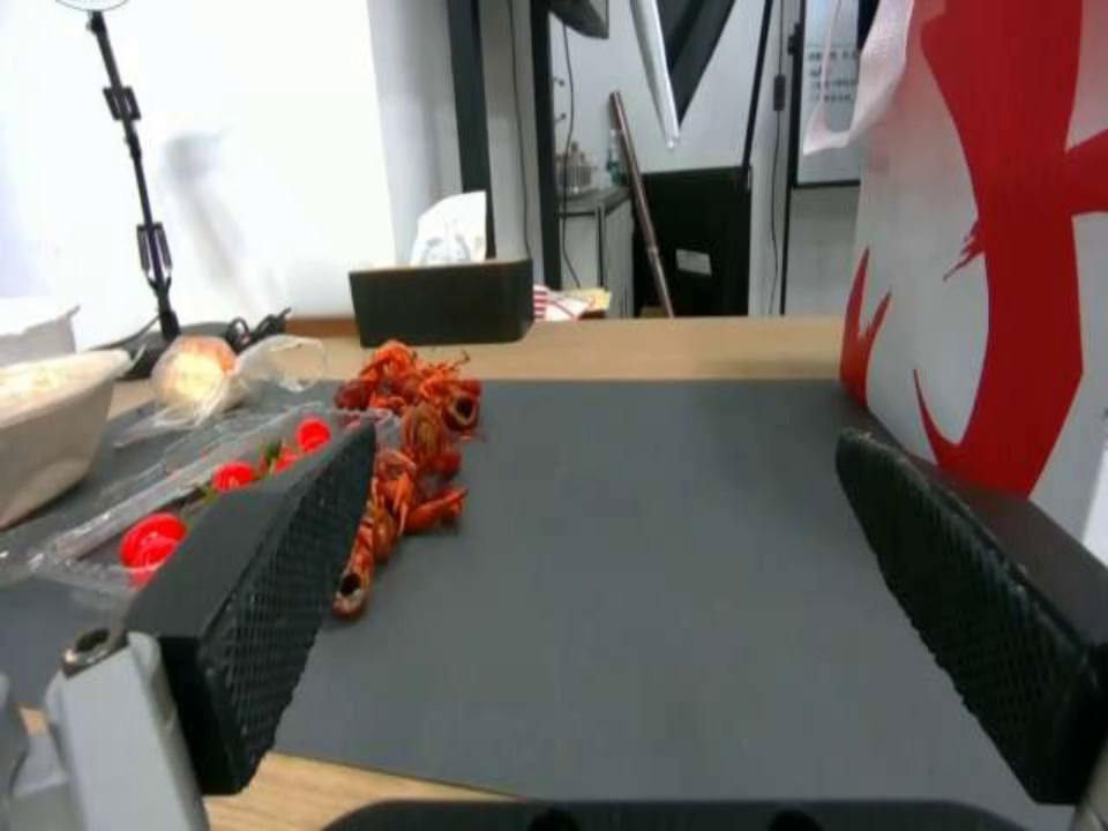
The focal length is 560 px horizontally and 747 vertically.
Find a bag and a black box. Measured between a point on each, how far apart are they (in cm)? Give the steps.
Bag: pixel (975, 338), depth ≈ 28.7 cm
Black box: pixel (459, 301), depth ≈ 73.7 cm
Gap in the image plane ≈ 35.3 cm
Depth gap = 73.7 - 28.7 = 45.0 cm
Straight-line distance = √(gap in the image plane² + depth gap²) = √(35.3² + 45.0²) = 57.2 cm
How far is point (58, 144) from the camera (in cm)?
94.0
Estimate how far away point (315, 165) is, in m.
0.843
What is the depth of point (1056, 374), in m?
0.242
